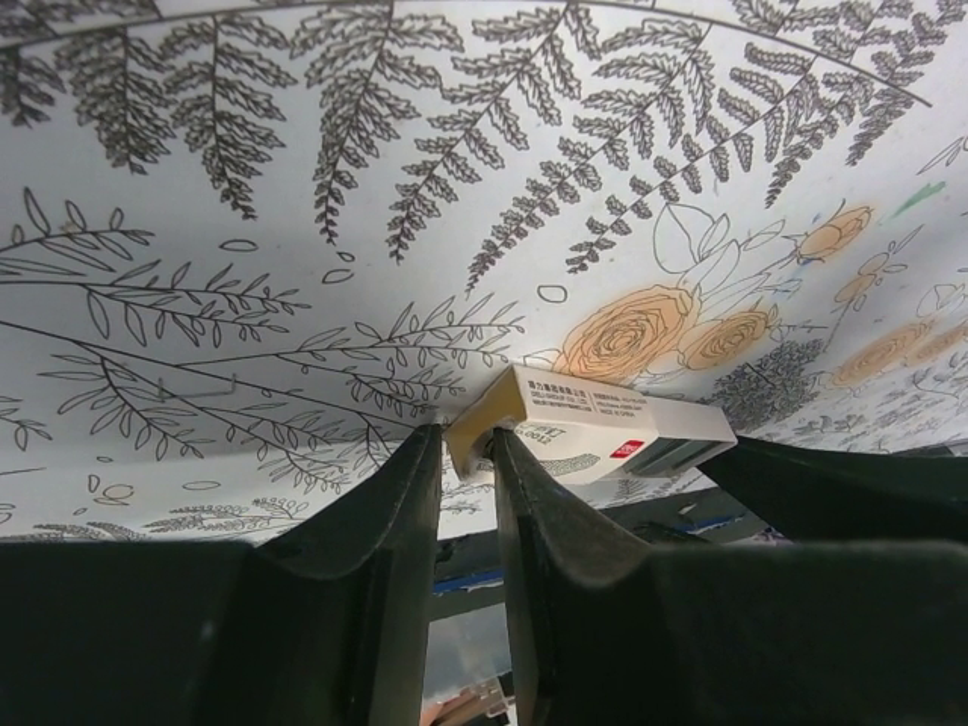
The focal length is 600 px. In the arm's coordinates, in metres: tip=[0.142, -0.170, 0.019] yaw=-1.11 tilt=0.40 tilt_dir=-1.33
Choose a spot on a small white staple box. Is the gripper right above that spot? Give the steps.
Small white staple box: at (590, 431)
Going straight down, the gripper lands at: (466, 440)
Error right in the picture ≈ 0.029 m
Error up in the picture ≈ 0.000 m
Picture right, in the arm's axes = (cos(yaw), sin(yaw)) = (cos(-1.11), sin(-1.11)) = (0.445, -0.896)
Picture up, in the arm's axes = (-sin(yaw), cos(yaw)) = (0.896, 0.445)
Move = error right · picture right + error up · picture up = 0.029 · (0.445, -0.896) + 0.000 · (0.896, 0.445) = (0.013, -0.026) m
Target = tip + move = (0.142, -0.170) + (0.013, -0.026) = (0.155, -0.196) m
Distance to move = √(0.013² + (-0.026)²) = 0.029 m
Lined up (within 0.02 m)? 0.029 ≥ 0.02, so no
